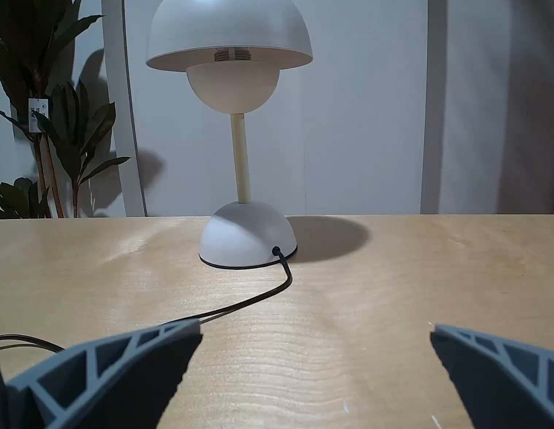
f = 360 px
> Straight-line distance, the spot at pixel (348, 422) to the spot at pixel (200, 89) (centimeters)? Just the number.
33.7
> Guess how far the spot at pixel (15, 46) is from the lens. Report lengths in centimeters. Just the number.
118.4
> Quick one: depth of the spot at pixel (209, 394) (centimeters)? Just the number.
21.2
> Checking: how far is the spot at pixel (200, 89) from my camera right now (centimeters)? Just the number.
37.9
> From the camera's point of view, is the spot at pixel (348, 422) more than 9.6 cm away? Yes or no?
yes
